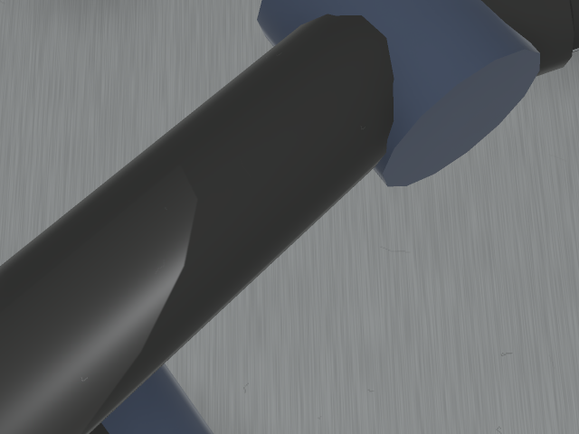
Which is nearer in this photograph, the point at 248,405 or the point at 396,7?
the point at 396,7

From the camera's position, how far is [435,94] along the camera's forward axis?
512 millimetres

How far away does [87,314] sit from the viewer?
434 millimetres

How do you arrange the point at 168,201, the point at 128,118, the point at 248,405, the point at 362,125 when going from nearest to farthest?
the point at 168,201, the point at 362,125, the point at 248,405, the point at 128,118

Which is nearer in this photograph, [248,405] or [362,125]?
[362,125]

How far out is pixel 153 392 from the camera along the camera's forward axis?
0.506 meters

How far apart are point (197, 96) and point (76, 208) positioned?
13.25 inches

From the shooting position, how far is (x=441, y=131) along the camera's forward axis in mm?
545

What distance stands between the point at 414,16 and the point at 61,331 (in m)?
0.201

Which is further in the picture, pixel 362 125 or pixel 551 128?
pixel 551 128

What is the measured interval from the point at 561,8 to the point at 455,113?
6.5 cm

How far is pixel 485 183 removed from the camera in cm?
77.7

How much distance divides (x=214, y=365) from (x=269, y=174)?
0.271 m

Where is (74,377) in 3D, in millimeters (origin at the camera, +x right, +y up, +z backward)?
(-73, -55, -429)

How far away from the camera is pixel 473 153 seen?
78.6 cm

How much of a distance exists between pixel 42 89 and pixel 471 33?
36.5 centimetres

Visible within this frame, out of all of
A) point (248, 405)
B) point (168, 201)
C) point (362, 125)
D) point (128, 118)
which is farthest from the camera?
point (128, 118)

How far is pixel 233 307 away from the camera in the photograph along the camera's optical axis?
0.744 meters

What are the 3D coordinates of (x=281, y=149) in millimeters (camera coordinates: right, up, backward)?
(-3, 26, -486)

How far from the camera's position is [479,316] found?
0.743 m

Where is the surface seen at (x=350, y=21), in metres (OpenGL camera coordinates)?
(0.025, 0.082, -0.526)

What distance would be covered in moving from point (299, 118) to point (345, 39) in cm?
4.7

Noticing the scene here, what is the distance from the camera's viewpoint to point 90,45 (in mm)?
814
